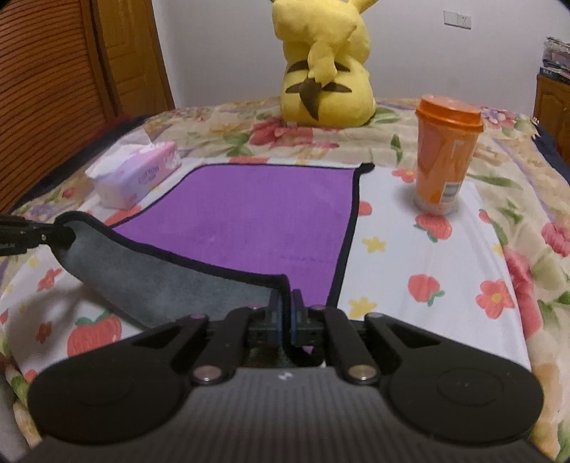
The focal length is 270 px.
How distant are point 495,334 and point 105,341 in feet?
1.194

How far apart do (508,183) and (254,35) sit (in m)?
1.635

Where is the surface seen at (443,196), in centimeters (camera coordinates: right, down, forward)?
(18.8, -4.5, 27.5)

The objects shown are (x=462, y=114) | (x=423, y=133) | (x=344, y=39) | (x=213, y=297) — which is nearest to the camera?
(x=213, y=297)

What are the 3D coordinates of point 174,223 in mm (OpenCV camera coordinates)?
(-152, -14, 333)

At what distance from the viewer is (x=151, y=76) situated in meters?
1.471

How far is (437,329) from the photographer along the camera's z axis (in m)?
0.183

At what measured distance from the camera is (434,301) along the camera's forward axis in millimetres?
205

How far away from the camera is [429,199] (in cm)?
28.9

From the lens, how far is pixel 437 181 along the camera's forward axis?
267 millimetres

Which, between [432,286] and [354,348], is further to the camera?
[432,286]

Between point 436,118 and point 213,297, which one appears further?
point 436,118

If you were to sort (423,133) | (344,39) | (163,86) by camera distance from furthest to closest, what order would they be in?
(163,86) → (344,39) → (423,133)

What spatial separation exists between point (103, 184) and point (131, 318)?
10.83 inches

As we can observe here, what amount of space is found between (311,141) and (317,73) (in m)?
0.158

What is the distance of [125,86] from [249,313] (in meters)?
1.883

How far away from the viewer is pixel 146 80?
57.04 inches

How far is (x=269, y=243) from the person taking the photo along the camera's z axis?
0.284 meters

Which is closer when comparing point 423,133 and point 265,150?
point 423,133

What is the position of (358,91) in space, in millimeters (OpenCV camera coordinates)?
(172, -343, 552)

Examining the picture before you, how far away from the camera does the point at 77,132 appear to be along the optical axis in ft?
2.184

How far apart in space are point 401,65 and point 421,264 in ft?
4.920

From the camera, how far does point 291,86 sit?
0.569 meters
